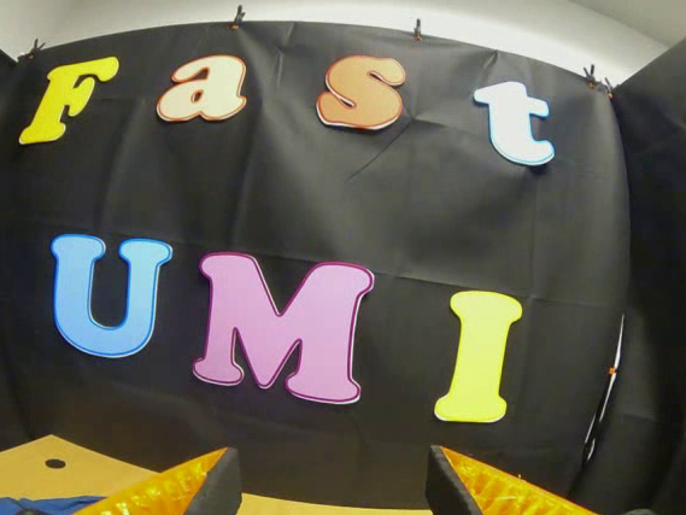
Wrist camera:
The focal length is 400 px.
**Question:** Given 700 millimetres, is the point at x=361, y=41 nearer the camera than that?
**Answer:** nope

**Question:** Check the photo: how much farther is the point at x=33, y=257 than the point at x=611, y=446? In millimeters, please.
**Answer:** 175

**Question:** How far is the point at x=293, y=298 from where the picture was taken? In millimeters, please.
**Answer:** 782

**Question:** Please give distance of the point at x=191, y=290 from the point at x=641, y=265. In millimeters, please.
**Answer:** 1088

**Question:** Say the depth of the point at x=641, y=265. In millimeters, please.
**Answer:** 753

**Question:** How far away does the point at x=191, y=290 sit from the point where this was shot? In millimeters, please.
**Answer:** 802

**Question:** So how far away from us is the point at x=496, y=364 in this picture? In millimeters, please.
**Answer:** 733

